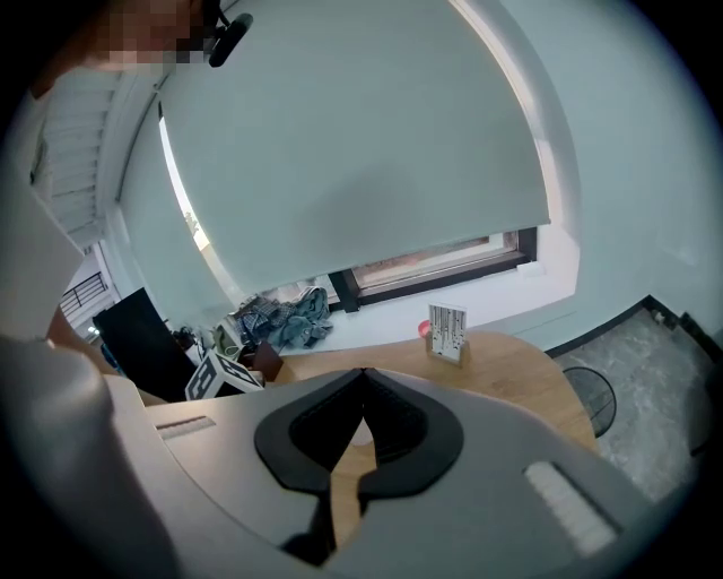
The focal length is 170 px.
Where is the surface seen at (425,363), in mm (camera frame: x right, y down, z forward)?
(153, 192, 388)

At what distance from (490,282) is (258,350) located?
96.2cm

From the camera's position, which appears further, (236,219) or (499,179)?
(236,219)

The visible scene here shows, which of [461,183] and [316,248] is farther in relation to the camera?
[316,248]

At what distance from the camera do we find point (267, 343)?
1.748ft

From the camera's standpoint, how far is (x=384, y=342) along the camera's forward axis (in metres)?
0.60

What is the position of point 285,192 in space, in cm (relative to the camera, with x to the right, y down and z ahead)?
(-32.3, -38.4, 61.7)

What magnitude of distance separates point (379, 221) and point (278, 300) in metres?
0.67

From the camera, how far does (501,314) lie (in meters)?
0.50

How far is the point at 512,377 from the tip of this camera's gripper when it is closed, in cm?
37.3

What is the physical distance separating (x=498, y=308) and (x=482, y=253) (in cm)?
40.9

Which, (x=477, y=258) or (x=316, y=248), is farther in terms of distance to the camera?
(x=477, y=258)

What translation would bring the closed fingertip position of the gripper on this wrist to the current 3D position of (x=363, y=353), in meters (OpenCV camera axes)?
(0.006, 0.153, 0.394)

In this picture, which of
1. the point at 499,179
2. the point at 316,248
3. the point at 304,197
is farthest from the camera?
the point at 316,248

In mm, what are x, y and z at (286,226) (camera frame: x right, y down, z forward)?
(-340, -261, 692)

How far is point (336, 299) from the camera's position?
944 mm

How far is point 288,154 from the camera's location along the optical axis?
538 millimetres

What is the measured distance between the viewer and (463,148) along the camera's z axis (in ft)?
1.35

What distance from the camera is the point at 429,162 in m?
0.46

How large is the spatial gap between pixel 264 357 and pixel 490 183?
947 mm

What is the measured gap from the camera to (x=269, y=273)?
2.793 feet

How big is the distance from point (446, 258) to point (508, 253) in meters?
0.33

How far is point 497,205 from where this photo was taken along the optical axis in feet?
1.49

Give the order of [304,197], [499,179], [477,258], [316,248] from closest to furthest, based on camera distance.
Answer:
[499,179], [304,197], [316,248], [477,258]

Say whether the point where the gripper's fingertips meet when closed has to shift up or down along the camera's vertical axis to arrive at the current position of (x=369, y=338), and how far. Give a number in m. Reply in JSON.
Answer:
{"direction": "down", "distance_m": 0.153}

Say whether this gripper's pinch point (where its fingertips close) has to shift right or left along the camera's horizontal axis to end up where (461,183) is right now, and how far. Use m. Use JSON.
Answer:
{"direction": "right", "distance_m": 0.327}

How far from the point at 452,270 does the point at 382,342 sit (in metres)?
0.49
